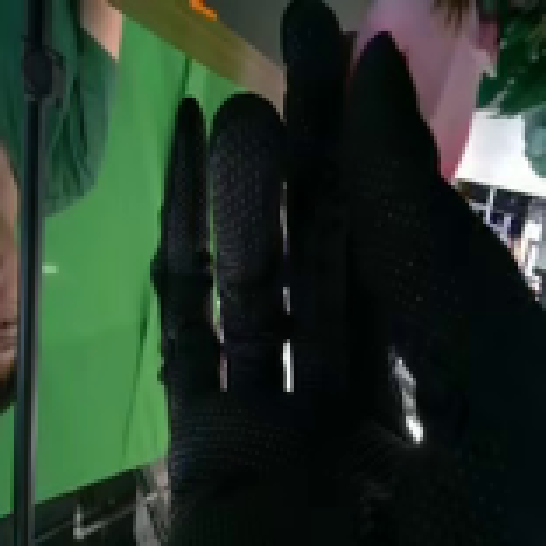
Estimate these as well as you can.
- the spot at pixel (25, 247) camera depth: 27.3cm
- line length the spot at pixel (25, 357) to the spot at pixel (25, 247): 6.5cm
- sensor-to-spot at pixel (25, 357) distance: 28.3cm
